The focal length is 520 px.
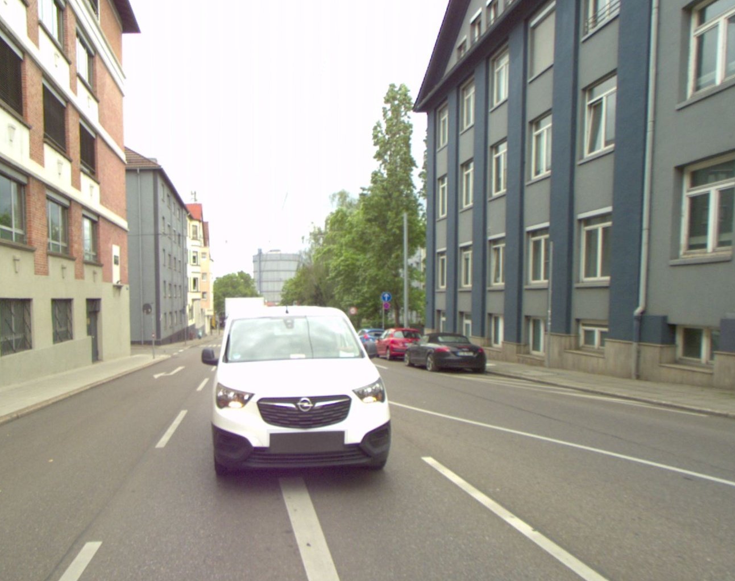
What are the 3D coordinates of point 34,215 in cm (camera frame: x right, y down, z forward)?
(-1029, -239, 1426)

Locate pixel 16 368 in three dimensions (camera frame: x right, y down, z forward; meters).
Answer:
(-9.74, 2.10, 12.44)

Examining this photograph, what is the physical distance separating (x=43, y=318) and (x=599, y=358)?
55.5ft

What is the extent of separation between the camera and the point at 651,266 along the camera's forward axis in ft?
51.0

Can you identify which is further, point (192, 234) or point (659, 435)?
point (192, 234)

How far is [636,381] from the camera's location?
15477 millimetres

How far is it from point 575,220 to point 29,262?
17.0 metres

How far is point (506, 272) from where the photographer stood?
2240 cm

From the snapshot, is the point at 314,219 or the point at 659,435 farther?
the point at 314,219

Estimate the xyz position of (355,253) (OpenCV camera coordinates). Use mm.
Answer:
(-1768, -3471, 50723)

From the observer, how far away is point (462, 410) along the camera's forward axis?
10275 millimetres

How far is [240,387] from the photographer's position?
4.87 m

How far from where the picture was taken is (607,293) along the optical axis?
17.1 metres

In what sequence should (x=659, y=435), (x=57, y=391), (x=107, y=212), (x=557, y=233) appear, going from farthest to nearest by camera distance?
1. (x=107, y=212)
2. (x=557, y=233)
3. (x=57, y=391)
4. (x=659, y=435)

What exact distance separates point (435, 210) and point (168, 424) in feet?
77.7

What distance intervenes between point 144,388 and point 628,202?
1414 cm

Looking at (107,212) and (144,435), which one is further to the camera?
(107,212)

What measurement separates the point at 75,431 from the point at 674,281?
561 inches

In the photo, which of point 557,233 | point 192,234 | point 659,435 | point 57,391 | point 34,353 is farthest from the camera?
point 192,234

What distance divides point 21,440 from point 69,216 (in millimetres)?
13221

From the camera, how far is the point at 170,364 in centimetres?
2287

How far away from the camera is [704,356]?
46.7ft

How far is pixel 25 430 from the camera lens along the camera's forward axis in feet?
25.5
